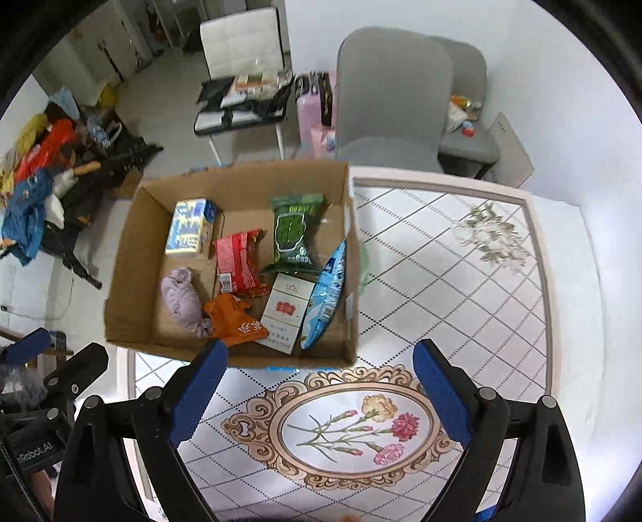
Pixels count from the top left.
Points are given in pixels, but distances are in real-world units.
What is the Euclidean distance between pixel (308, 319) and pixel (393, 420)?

199 millimetres

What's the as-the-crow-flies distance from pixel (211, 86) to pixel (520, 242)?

1406 millimetres

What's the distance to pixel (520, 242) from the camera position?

377 millimetres

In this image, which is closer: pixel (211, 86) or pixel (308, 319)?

Pixel (308, 319)

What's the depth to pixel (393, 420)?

305 millimetres

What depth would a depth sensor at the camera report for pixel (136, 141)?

1194 millimetres

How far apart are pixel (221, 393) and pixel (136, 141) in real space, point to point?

1804 millimetres

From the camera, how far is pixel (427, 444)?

289 millimetres

